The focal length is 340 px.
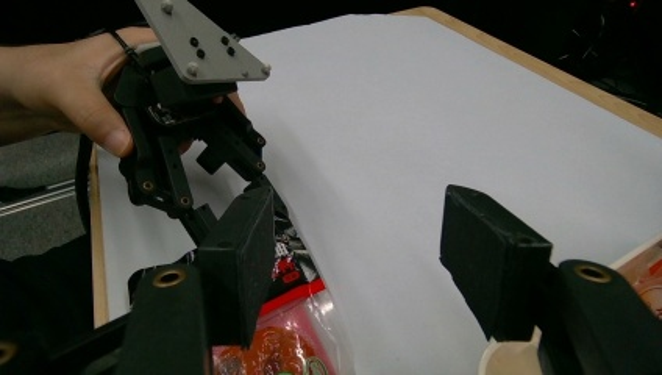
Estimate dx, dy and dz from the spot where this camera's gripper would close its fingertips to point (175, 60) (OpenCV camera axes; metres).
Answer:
(-0.090, -0.073, 0.065)

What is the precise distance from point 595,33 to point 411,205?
1.76 metres

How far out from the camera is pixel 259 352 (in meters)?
0.19

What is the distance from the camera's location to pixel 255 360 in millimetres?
189

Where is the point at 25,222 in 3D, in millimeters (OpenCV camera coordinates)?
(-1002, 116, 1109)

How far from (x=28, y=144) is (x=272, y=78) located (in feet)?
4.92

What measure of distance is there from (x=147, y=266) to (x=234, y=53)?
0.16 m

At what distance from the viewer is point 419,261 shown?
9.70 inches

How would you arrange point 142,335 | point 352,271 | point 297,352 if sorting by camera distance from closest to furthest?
point 142,335 < point 297,352 < point 352,271

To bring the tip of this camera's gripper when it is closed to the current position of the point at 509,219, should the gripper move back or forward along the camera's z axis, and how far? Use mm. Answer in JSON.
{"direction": "back", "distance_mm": 35}

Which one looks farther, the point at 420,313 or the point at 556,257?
the point at 556,257

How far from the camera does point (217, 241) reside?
7.1cm

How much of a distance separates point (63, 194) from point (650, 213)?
59.28 inches

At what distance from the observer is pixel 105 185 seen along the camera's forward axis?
0.990 feet

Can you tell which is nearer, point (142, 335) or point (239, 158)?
point (142, 335)

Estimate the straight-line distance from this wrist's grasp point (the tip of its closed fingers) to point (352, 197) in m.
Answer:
0.18

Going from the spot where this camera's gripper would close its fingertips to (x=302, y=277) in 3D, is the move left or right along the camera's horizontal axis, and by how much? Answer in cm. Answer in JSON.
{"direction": "left", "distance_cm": 2.8}

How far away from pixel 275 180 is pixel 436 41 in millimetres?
349

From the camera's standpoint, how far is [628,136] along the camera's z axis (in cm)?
33.9

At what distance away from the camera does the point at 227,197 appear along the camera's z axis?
291mm

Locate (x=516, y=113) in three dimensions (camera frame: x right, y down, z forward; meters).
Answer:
(0.203, -0.081, 0.369)

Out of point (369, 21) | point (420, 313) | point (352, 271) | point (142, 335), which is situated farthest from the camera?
point (369, 21)

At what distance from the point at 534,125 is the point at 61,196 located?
142.6 cm

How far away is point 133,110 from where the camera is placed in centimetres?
20.2

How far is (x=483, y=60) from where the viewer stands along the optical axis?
0.45 meters

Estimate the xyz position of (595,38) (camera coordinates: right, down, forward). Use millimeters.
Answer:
(1181, -664, 1500)
